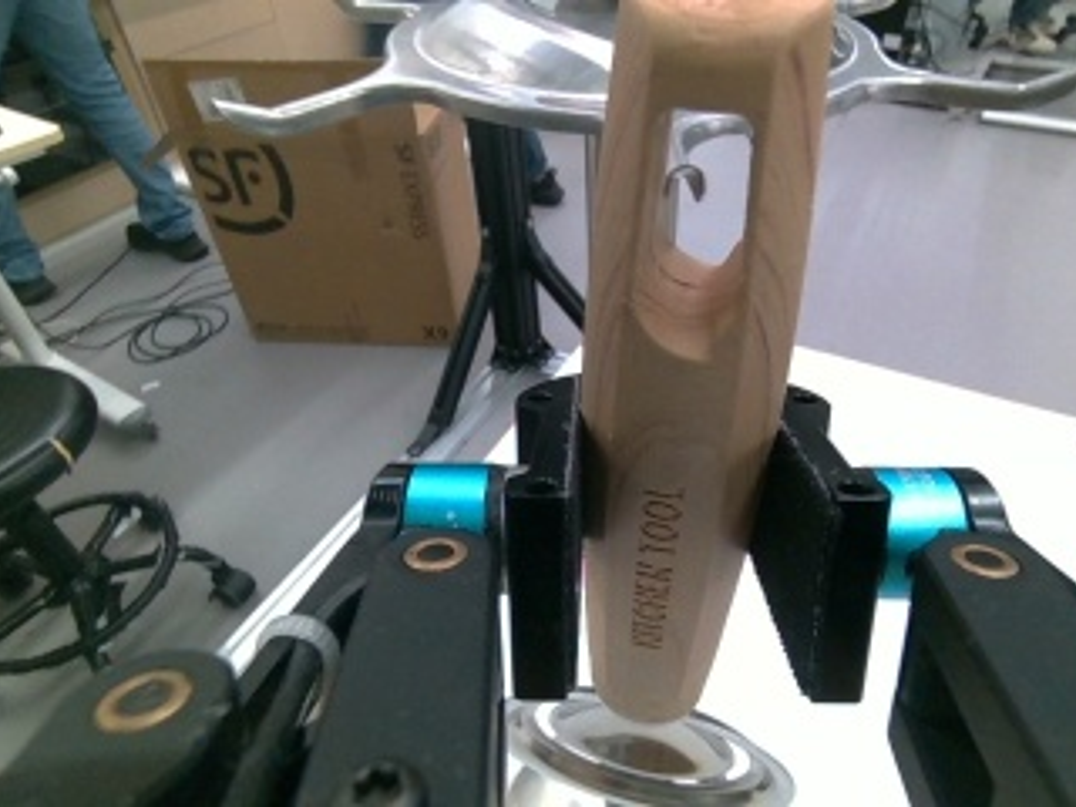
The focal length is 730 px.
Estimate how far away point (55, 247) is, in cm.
215.4
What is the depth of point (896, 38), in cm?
275.7
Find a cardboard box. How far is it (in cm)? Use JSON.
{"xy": [341, 203], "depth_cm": 152.3}
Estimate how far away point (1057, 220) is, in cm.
214.2
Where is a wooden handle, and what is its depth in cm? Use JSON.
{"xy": [690, 321], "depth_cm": 8.4}
